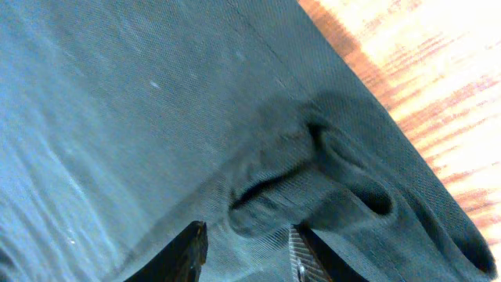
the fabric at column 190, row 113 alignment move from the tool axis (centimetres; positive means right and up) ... [-2.5, 3.6]
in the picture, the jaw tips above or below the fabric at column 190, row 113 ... below
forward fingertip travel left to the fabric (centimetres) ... 3.2
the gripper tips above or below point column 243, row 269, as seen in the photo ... above
